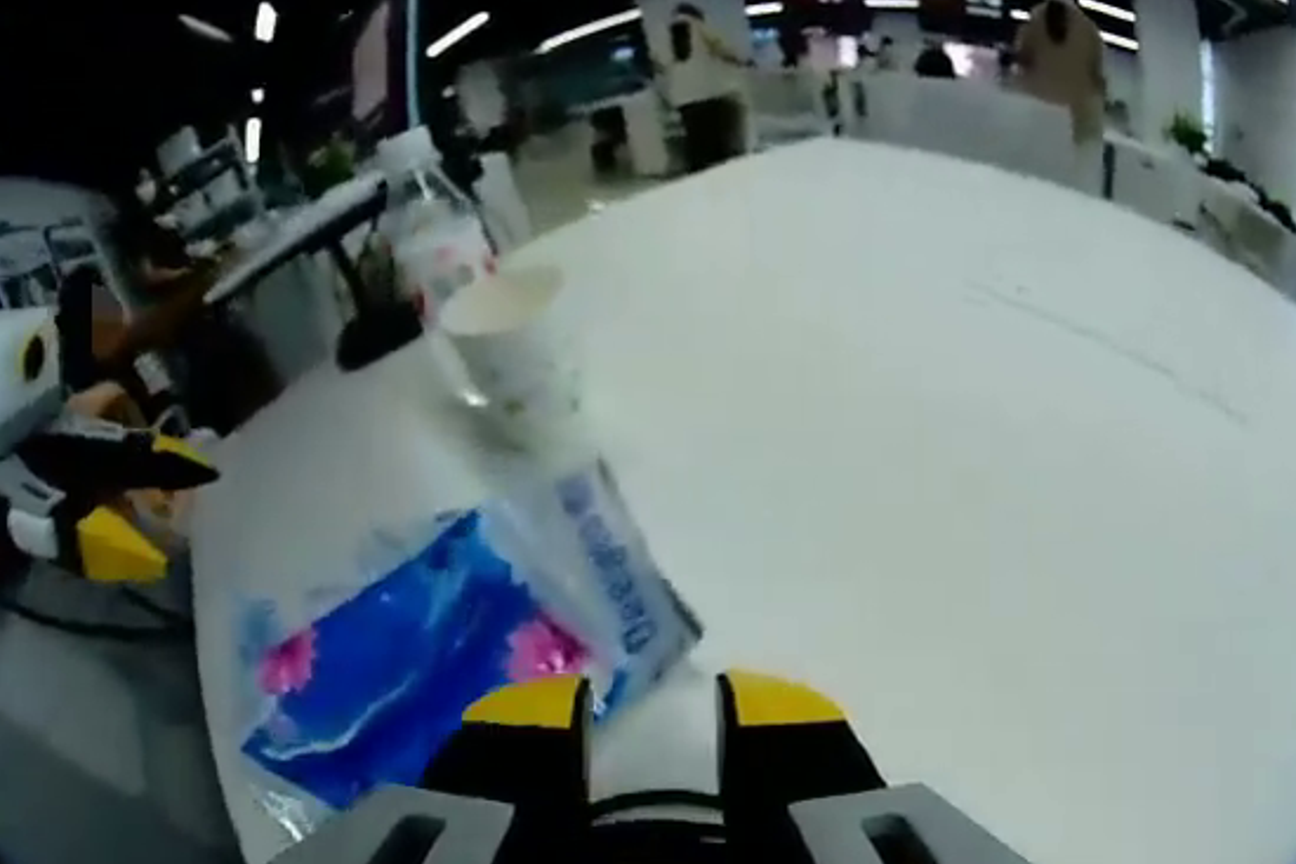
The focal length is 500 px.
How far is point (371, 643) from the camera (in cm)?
15.6
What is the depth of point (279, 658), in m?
0.154
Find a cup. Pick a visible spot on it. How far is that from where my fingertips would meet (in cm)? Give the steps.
Where the fingertips would meet: pixel (677, 657), depth ≈ 12.8 cm
Cup: pixel (505, 330), depth ≈ 20.5 cm
Forward = object depth - fingertip depth = 20.5 - 12.8 = 7.7 cm
Right of the fingertips ≈ -6.7 cm
Down from the fingertips ≈ -10.8 cm
Total distance = sqrt(forward^2 + right^2 + down^2) = sqrt(7.7^2 + (-6.7)^2 + (-10.8)^2) = 14.9 cm
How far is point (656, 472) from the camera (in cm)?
23.5
